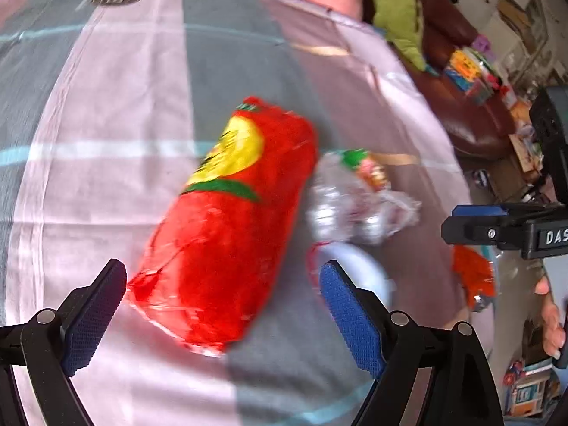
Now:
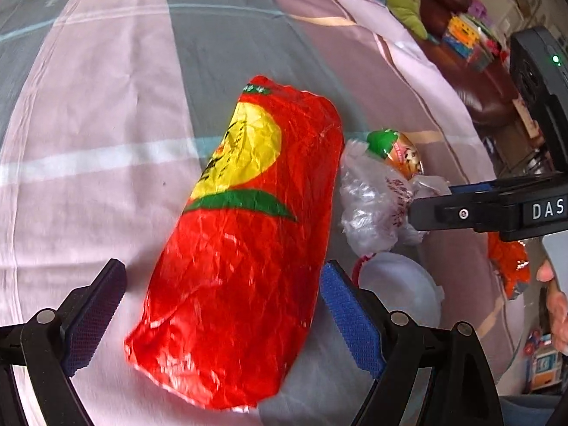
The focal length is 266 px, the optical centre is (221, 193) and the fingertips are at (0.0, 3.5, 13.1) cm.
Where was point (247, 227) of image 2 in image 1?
[228, 205]
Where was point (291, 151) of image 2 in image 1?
[270, 157]
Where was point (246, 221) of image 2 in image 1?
[228, 201]
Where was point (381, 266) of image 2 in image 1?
[335, 252]
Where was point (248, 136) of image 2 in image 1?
[237, 142]
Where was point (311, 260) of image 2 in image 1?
[276, 237]
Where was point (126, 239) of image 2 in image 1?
[136, 209]
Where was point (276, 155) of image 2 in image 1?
[257, 157]
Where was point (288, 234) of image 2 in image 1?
[259, 215]
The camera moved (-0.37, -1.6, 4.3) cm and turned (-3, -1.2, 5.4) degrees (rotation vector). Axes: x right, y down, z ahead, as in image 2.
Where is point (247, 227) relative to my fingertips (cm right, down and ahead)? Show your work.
Match in image 1: (228, 205)
Lens distortion: small
With the camera's turn undone = (228, 205) rotated by (3, 1.2, -5.4) degrees = (234, 190)
Parallax in y = 190 - 227 = -37 px
Pixels from centre = 190 - 193 = -3 px
Depth = (focal length * move down - pixels from centre * move ahead) / parallax = (266 * (-1.6) - (-3) * 4.3) / (-37) = (-425.6 - (-12.9)) / (-37) = -412.7 / (-37) = 11.2 cm
Right of the camera = (x - centre x) * depth / focal length = (247 - 221) * 11.2 / 266 = 1.1 cm
Down from the camera = (y - centre y) * depth / focal length = (227 - 193) * 11.2 / 266 = 1.4 cm
From the fingertips = (right, down, depth) - fingertips = (1.1, 1.4, 11.2) - (0.0, 3.5, 13.1) = (1.1, -2.1, -1.9) cm
Between the fingers? no
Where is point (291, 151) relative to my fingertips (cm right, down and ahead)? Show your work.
Match in image 1: (270, 157)
Lens distortion: too large to triangulate
Estimated depth ≈ 13.9 cm
Right of the camera = (x - centre x) * depth / focal length = (291 - 221) * 13.9 / 266 = 3.7 cm
Down from the camera = (y - centre y) * depth / focal length = (151 - 193) * 13.9 / 266 = -2.2 cm
From the fingertips = (right, down, depth) - fingertips = (3.7, -2.2, 13.9) - (0.0, 3.5, 13.1) = (3.7, -5.7, 0.8) cm
Between the fingers? no
